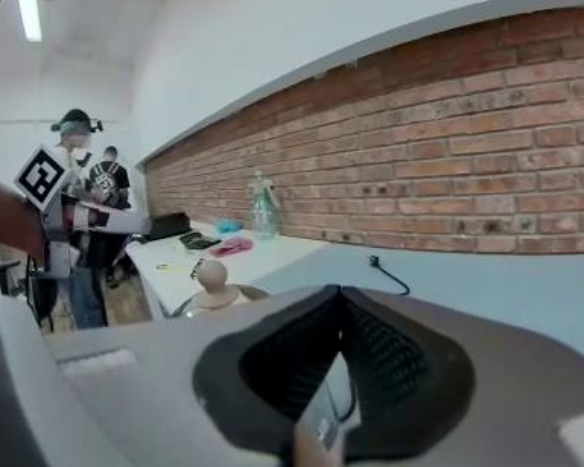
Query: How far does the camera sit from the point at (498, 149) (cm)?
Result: 41.7 cm
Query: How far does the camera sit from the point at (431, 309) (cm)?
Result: 8.4 cm
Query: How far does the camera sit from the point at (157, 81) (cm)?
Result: 175.9 cm
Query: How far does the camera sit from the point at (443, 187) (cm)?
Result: 55.5 cm
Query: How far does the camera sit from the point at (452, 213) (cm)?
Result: 55.9 cm
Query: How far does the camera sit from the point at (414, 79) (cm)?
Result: 50.6 cm
